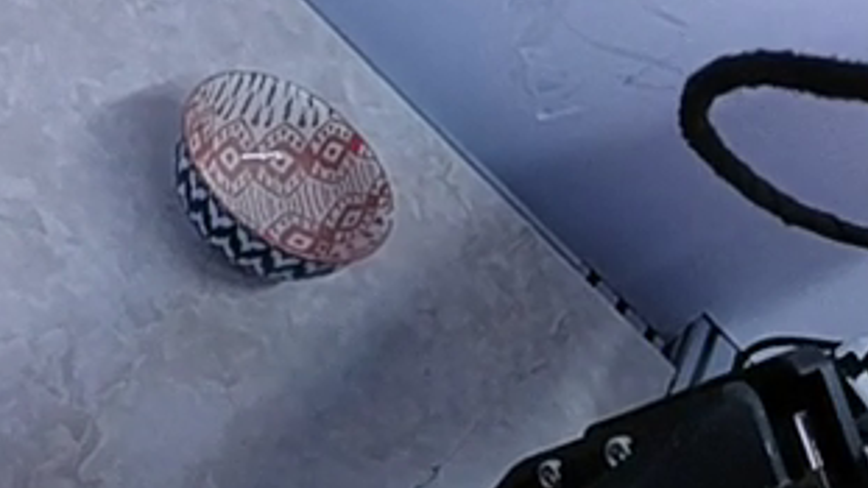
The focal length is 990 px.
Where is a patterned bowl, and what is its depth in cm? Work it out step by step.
Location: (283, 185)
Edges: (187, 102), (363, 256)
Size in pixels = √((363 - 187)² + (256 - 102)²) = 234 px
Actual size ≈ 11.5 cm
Distance from the camera = focal length · actual size / size in pixels = 990 · 11.5 / 234 = 48.7 cm
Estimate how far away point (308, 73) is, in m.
0.619
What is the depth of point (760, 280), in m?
0.742
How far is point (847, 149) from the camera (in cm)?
68.1
